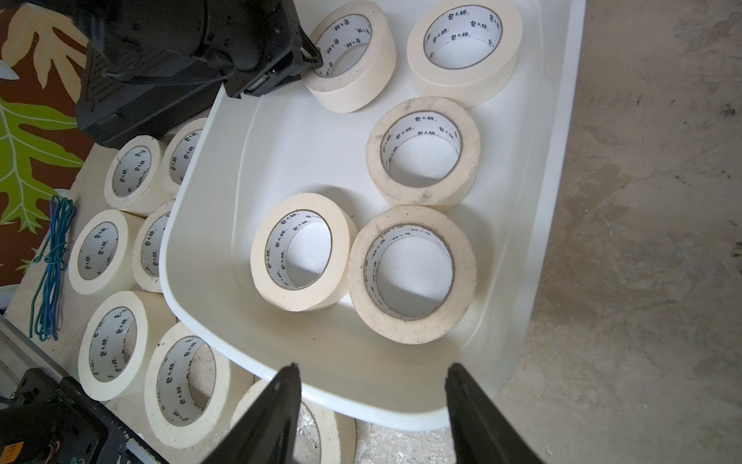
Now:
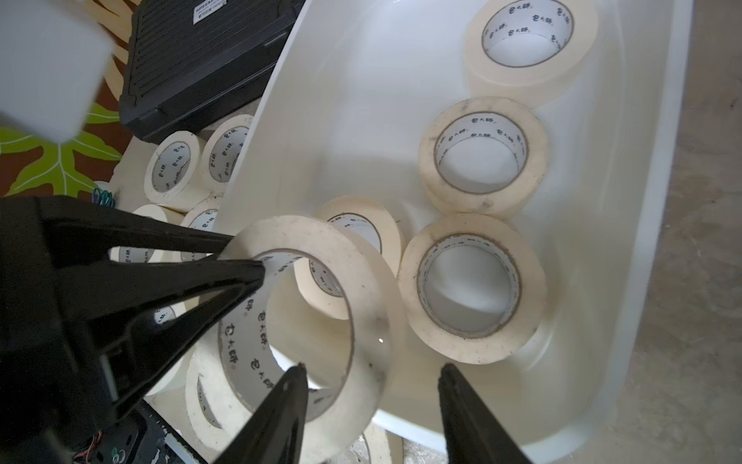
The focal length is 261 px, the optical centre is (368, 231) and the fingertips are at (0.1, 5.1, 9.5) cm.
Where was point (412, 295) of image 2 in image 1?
[359, 284]
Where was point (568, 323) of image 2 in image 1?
[495, 300]
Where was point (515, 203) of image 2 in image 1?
[450, 194]
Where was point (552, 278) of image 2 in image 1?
[483, 260]
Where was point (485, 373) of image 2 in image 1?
[422, 352]
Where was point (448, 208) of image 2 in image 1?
[393, 202]
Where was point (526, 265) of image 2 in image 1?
[458, 250]
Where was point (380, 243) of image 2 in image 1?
[330, 237]
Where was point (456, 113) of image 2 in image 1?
[400, 113]
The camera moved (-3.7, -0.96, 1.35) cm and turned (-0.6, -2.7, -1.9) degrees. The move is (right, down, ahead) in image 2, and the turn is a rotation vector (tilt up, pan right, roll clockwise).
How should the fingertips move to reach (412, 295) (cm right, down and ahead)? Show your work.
Match in image 1: (359, 284)
Lens distortion: small
Corrected for the turn = (359, 284) rotated by (0.6, 2.7, 1.9) degrees = (370, 281)
Disparity in x = 370 − 412 = -42 px
Pixels from centre = 370 − 368 = 2 px
Depth = (focal length × move right − pixels from centre × move ahead) ÷ disparity = (261 × (-3.7) − 2 × 1.35) ÷ (-42) = (-965.7 − 2.7) ÷ (-42) = -968.4 ÷ (-42) = 23.1 cm
Right of the camera ≈ 3.9 cm
Down from the camera ≈ 5.3 cm
From the fingertips = (right, down, depth) − fingertips = (3.9, 5.3, 23.1) − (0.1, 5.1, 9.5) = (3.8, 0.2, 13.6) cm
Would closing now pinch that exact spot? no
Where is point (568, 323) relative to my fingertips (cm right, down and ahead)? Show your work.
Match in image 1: (495, 300)
Lens distortion: small
Corrected for the turn = (495, 300) rotated by (0.6, 2.7, 1.9) degrees = (508, 303)
Disparity in x = 508 − 568 = -60 px
Pixels from centre = 508 − 368 = 140 px
Depth = (focal length × move right − pixels from centre × move ahead) ÷ disparity = (261 × (-3.7) − 140 × 1.35) ÷ (-60) = (-965.7 − 189) ÷ (-60) = -1154.7 ÷ (-60) = 19.2 cm
Right of the camera ≈ 14.7 cm
Down from the camera ≈ 6.4 cm
From the fingertips = (right, down, depth) − fingertips = (14.7, 6.4, 19.2) − (0.1, 5.1, 9.5) = (14.6, 1.3, 9.7) cm
Would closing now pinch that exact spot? no
